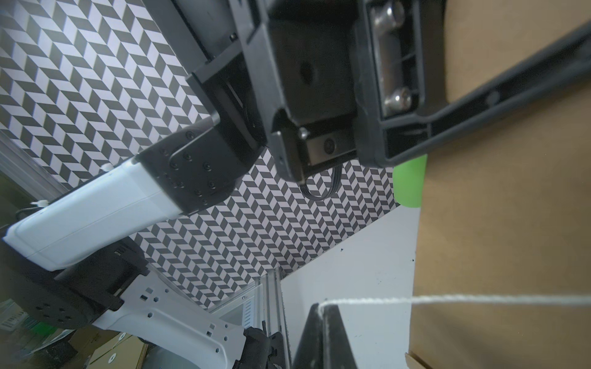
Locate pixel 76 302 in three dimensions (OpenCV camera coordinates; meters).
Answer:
(-0.248, 0.110, 0.220)

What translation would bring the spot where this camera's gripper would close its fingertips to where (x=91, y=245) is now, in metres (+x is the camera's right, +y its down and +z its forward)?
(-0.204, -0.005, 0.094)

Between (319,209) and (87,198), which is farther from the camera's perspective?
(319,209)

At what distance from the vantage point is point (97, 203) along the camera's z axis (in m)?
0.167

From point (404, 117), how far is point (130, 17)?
1.784ft

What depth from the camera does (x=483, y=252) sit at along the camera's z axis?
8.0 cm

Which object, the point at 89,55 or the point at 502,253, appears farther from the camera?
the point at 89,55

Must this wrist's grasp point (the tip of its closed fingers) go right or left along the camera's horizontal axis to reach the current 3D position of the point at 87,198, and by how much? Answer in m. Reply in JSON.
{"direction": "left", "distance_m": 0.182}

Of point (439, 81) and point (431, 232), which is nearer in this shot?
point (439, 81)

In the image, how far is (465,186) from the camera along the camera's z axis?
2.97 inches

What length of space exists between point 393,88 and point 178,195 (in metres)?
0.154

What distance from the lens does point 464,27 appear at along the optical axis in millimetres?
57

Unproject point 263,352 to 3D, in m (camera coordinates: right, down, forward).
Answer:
(-0.077, 0.260, 0.357)

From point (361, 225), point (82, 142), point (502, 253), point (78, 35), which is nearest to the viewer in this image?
point (502, 253)

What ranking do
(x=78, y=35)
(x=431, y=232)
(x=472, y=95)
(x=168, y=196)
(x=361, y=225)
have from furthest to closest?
1. (x=361, y=225)
2. (x=78, y=35)
3. (x=168, y=196)
4. (x=431, y=232)
5. (x=472, y=95)

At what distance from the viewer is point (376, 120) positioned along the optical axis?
0.071m

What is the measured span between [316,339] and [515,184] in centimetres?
7.8

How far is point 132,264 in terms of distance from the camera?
0.266 meters

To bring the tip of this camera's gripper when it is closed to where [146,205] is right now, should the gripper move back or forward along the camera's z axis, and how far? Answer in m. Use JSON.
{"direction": "forward", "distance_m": 0.066}

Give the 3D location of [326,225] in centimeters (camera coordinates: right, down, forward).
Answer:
(5.9, 10.1, 65.5)

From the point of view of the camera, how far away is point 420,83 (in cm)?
6.2

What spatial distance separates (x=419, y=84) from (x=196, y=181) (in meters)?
0.142

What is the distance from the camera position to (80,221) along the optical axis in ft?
0.576

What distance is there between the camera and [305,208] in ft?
2.030

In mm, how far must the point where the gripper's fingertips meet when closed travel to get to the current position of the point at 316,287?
501

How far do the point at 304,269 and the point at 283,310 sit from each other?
0.401 feet

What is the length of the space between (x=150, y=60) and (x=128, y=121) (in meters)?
0.124
